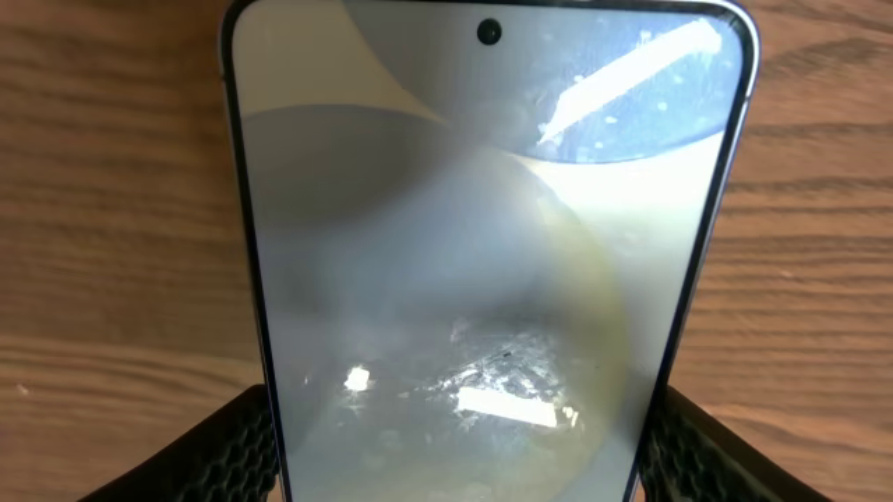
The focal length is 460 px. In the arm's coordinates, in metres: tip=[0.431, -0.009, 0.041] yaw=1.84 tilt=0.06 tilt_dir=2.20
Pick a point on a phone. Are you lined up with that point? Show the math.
Phone: pixel (484, 141)
Going straight down, the gripper lands at: (443, 412)
Error right in the image ≈ 0.006 m
Error up in the image ≈ 0.058 m
Image right, in the arm's axes = (cos(yaw), sin(yaw)) = (cos(1.84), sin(1.84)) = (-0.266, 0.964)
Image up, in the arm's axes = (-sin(yaw), cos(yaw)) = (-0.964, -0.266)
Move = error right × image right + error up × image up = 0.006 × (-0.266, 0.964) + 0.058 × (-0.964, -0.266) = (-0.058, -0.010) m
Goal = tip + move = (0.431, -0.009) + (-0.058, -0.010) = (0.373, -0.019) m
Distance to move = √((-0.058)² + (-0.010)²) = 0.059 m
Lined up (within 0.02 m)? 0.059 ≥ 0.02, so no
